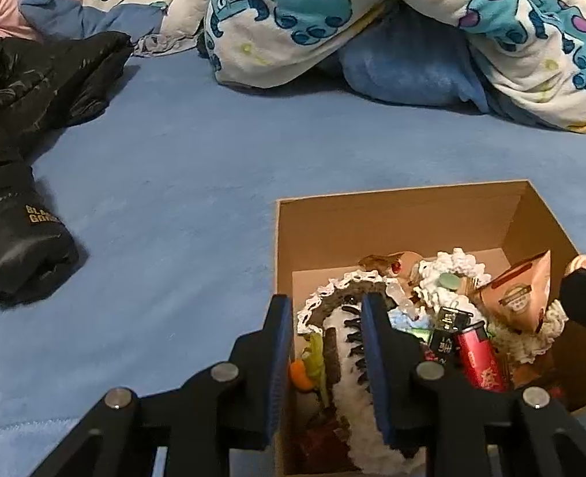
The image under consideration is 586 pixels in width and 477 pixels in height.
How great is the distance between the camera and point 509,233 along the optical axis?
0.878ft

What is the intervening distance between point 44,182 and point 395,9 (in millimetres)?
572

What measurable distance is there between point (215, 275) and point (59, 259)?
157 mm

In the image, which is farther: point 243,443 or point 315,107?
point 315,107

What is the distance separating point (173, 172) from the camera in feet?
1.37

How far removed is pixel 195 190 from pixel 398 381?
34.8cm

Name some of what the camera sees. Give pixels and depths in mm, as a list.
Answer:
- brown cardboard box (394, 212): 251 mm

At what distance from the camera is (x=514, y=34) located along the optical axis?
33.0 centimetres

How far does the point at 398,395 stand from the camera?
0.07m

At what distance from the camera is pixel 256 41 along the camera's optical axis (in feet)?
1.48

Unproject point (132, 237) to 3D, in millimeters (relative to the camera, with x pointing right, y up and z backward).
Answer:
(-166, -1, -343)

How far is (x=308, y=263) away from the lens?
11.27 inches

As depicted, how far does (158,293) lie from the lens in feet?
0.96

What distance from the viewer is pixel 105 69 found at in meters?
0.59

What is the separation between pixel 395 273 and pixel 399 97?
342 millimetres

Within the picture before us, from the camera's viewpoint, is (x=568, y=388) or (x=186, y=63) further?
(x=186, y=63)

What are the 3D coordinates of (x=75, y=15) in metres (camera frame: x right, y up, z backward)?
(-0.645, 0.610, -0.726)

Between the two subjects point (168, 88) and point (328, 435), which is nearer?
point (328, 435)
